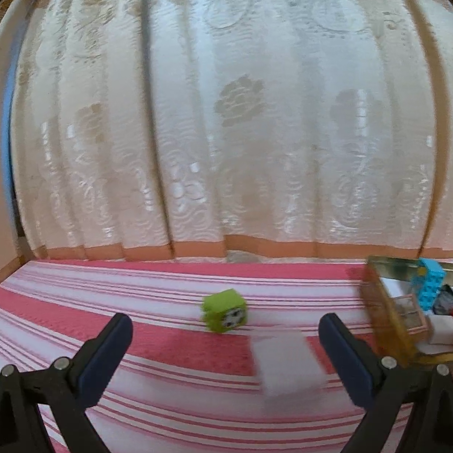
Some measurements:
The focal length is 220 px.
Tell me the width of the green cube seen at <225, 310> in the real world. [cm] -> 5.1 cm
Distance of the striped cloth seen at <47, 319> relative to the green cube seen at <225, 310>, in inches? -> 9.8 in
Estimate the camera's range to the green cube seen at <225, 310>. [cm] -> 22.3 cm
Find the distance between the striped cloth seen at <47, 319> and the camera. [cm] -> 22.9 cm
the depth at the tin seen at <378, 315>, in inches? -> 8.1 in
